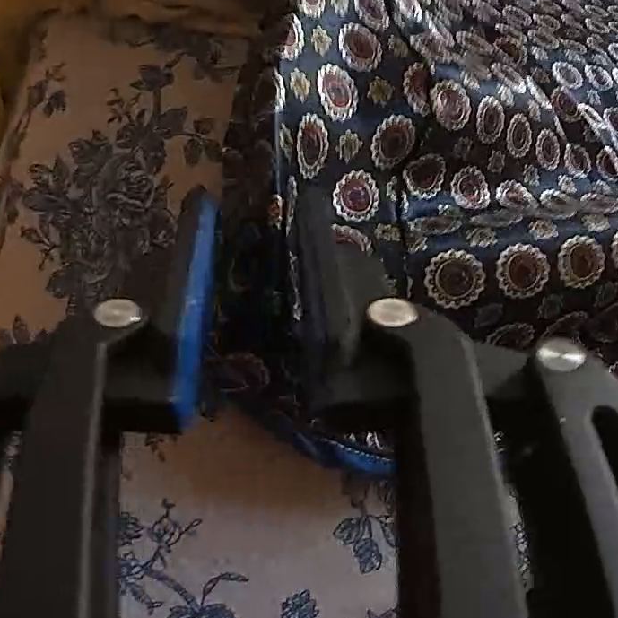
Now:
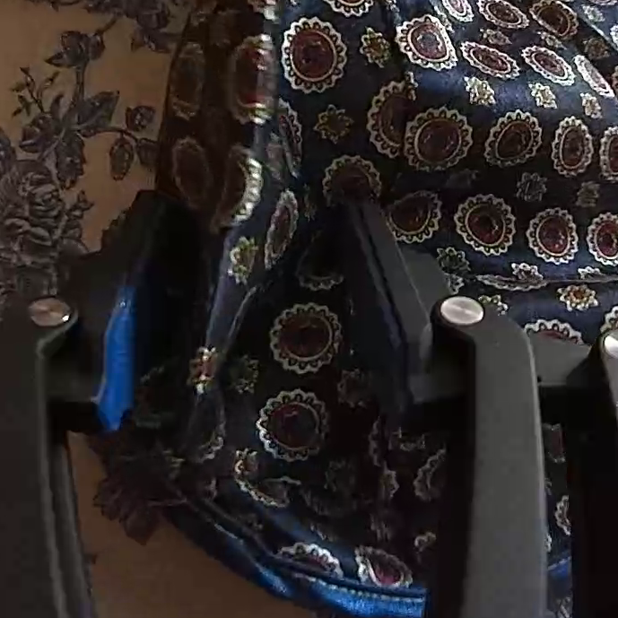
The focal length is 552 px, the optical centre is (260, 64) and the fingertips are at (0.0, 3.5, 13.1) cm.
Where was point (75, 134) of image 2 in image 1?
[157, 137]
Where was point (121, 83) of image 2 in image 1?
[188, 102]
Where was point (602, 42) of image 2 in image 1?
[545, 72]
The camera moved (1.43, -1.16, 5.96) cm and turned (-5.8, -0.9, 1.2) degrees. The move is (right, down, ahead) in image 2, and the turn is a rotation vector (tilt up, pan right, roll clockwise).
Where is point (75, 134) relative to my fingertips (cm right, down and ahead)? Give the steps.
Match in image 1: (157, 137)
Lens distortion: small
With the camera's turn undone = (157, 137) rotated by (5.8, 0.9, -1.2) degrees = (168, 83)
Parallax in x = 168 - 75 = 93 px
Pixels from centre = 168 - 260 = -92 px
Depth = (focal length · move right - pixels from centre · move ahead) / parallax = (552 · 1.43 - (-92) · 5.96) / 93 = (789.36 - (-548.32)) / 93 = 1337.68 / 93 = 14.4 cm
Right of the camera ≈ -5.0 cm
Down from the camera ≈ 1.9 cm
Offset = (right, down, depth) - fingertips = (-5.0, 1.9, 14.4) - (0.0, 3.5, 13.1) = (-5.0, -1.6, 1.3) cm
Would closing now pinch that exact spot? no
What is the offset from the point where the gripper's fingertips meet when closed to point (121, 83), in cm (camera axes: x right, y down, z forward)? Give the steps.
Match in image 1: (188, 102)
Lens distortion: small
With the camera's turn undone = (188, 102) rotated by (5.8, 0.9, -1.2) degrees = (197, 47)
Parallax in x = 197 - 121 = 76 px
Pixels from centre = 197 - 260 = -63 px
Depth = (focal length · move right - pixels from centre · move ahead) / parallax = (552 · 1.43 - (-63) · 5.96) / 76 = (789.36 - (-375.48)) / 76 = 1164.84 / 76 = 15.3 cm
Right of the camera = (x - centre x) · depth / focal length = (121 - 260) · 15.3 / 552 = -3.9 cm
Down from the camera = (y - centre y) · depth / focal length = (83 - 64) · 15.3 / 552 = 0.5 cm
Offset = (right, down, depth) - fingertips = (-3.9, 0.5, 15.3) - (0.0, 3.5, 13.1) = (-3.9, -3.0, 2.2) cm
Would closing now pinch that exact spot? no
